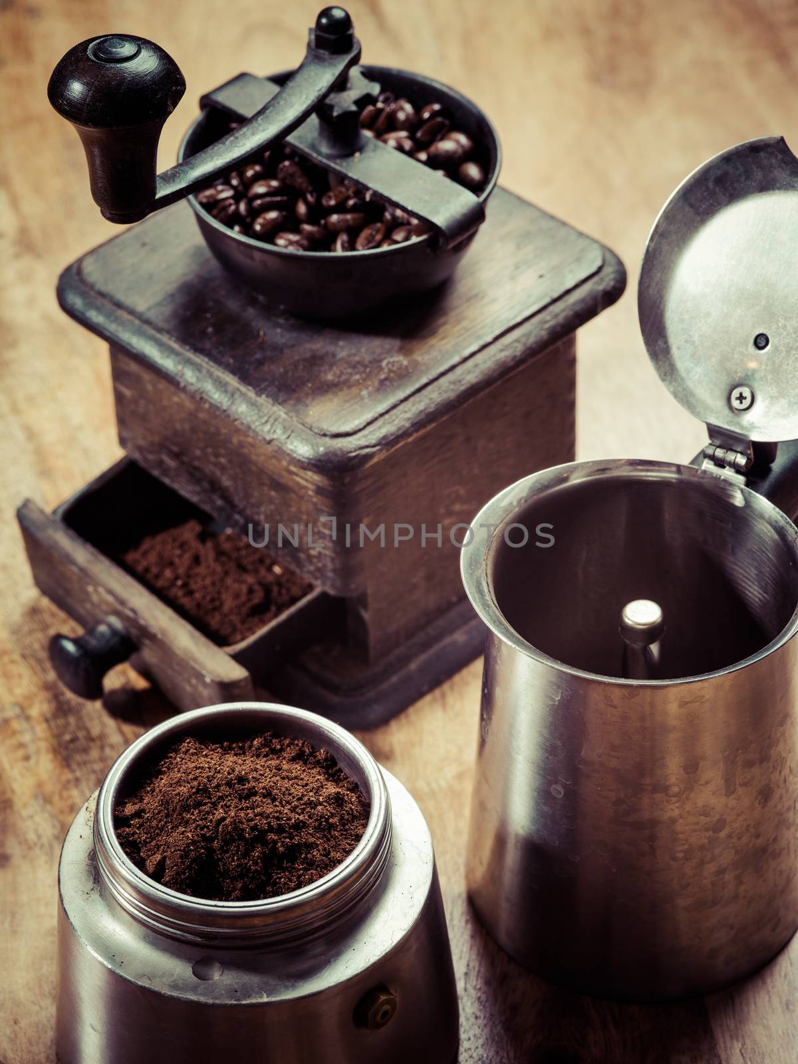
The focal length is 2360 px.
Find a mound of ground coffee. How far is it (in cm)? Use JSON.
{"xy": [243, 817], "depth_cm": 52.2}
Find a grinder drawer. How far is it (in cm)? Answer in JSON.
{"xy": [138, 606], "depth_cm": 62.0}
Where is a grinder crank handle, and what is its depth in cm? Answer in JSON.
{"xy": [151, 93], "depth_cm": 53.3}
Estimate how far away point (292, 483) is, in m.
0.61
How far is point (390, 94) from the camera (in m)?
0.64
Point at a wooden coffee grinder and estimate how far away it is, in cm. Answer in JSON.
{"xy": [306, 380], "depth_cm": 60.1}
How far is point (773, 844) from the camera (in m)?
0.55
